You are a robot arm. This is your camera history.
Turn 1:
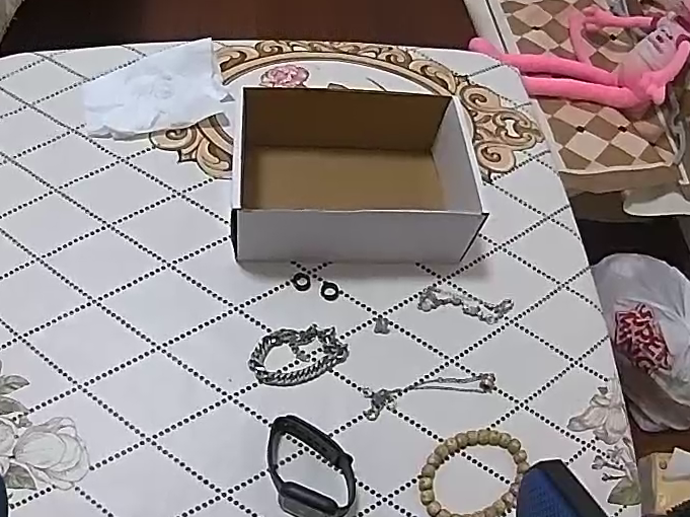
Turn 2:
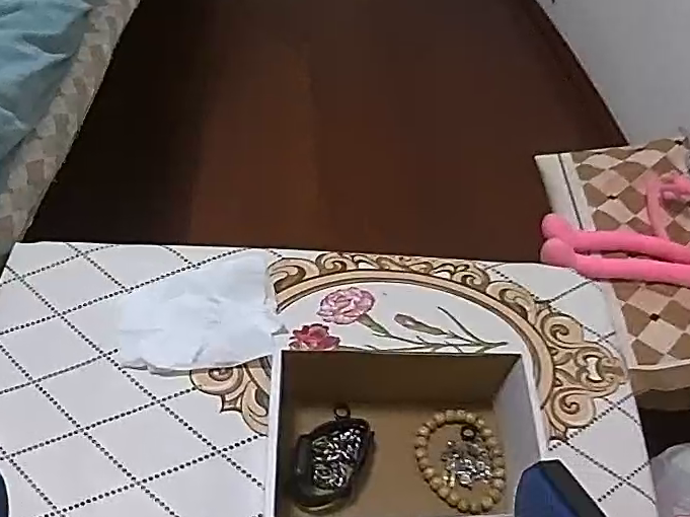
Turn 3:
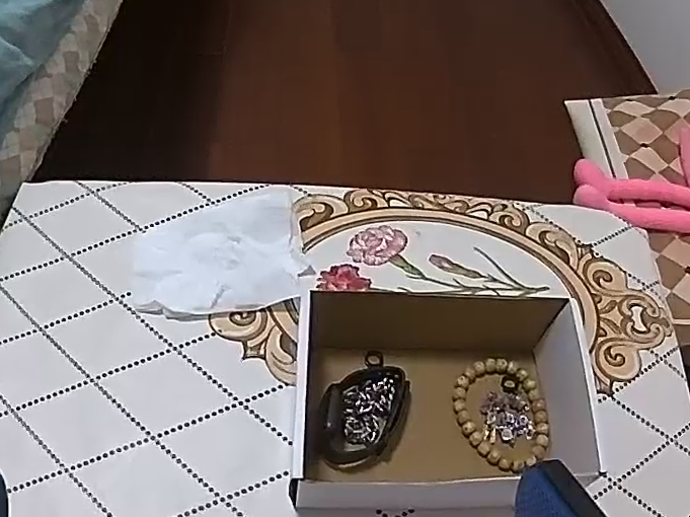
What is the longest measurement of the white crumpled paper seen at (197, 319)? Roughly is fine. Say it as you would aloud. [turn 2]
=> Thirteen centimetres
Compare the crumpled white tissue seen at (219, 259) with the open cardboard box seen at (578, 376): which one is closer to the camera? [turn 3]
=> The open cardboard box
